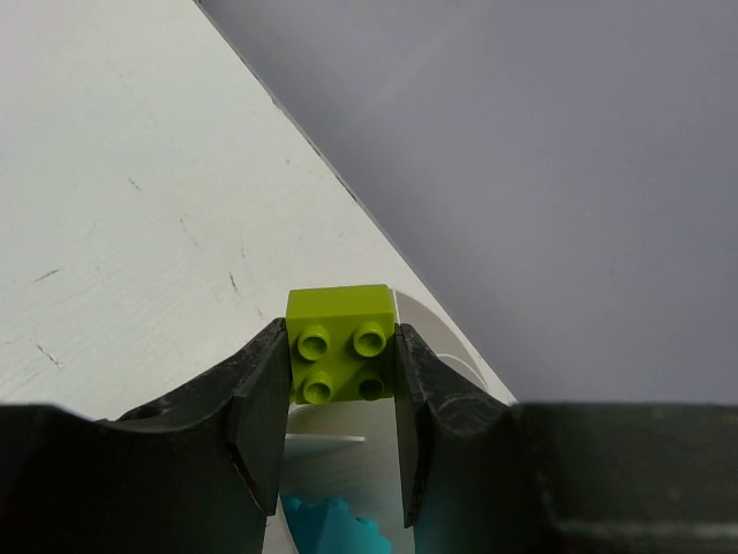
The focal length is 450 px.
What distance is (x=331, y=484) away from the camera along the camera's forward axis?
169 millimetres

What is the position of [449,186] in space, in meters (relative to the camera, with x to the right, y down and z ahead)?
(0.084, -0.090, 0.430)

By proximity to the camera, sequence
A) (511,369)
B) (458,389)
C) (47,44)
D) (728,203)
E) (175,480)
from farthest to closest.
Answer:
(511,369) > (728,203) > (47,44) > (458,389) > (175,480)

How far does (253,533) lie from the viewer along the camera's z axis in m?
0.105

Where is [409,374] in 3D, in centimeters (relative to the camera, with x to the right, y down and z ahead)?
(1.1, 2.1, 10.3)

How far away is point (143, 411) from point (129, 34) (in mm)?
325

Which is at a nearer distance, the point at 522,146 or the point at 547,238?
the point at 522,146

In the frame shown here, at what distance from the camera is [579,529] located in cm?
3.7

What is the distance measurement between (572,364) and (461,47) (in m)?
0.331

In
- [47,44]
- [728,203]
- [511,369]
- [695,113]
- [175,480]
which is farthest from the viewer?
[511,369]

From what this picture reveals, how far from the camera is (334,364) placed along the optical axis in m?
0.138

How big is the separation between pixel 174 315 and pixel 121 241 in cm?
4.8

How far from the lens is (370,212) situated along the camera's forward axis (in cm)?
47.4

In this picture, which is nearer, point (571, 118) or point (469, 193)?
point (571, 118)

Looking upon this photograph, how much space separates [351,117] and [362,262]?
151mm

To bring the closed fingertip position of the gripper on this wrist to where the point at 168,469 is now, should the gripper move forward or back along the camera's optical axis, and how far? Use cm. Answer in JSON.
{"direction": "back", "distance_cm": 9.0}

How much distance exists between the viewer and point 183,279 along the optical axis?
257 millimetres

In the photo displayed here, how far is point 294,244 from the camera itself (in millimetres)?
332

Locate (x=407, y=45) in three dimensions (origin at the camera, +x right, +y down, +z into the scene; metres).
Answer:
(0.040, -0.200, 0.381)

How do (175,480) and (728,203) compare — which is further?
(728,203)

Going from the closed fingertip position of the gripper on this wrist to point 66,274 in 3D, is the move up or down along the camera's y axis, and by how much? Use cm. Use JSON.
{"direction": "up", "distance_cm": 2.0}

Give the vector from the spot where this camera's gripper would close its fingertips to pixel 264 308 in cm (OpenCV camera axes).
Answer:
(-5.5, 0.1, 13.9)

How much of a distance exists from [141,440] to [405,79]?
40.1 cm

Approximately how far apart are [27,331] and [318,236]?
0.670ft

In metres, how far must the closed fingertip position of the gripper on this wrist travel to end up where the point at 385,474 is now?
0.057

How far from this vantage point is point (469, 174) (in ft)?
1.366

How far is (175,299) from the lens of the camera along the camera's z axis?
249 mm
